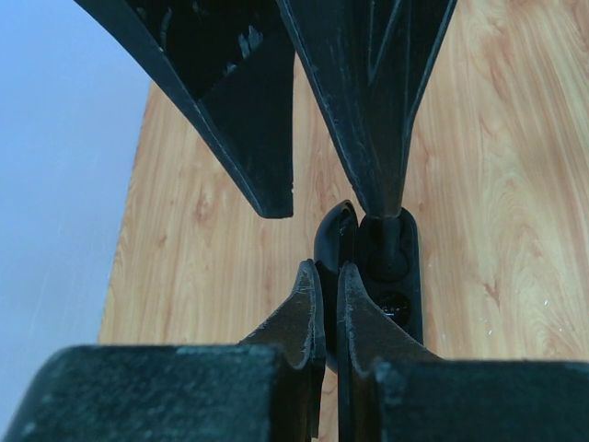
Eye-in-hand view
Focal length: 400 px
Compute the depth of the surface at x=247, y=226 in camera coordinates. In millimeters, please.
510 mm
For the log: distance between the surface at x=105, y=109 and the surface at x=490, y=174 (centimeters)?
55.7 cm
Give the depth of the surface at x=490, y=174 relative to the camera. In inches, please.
15.2 in
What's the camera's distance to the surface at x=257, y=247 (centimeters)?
49.1 cm
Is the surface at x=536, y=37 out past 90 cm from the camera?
No
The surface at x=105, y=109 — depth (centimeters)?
63.4 cm
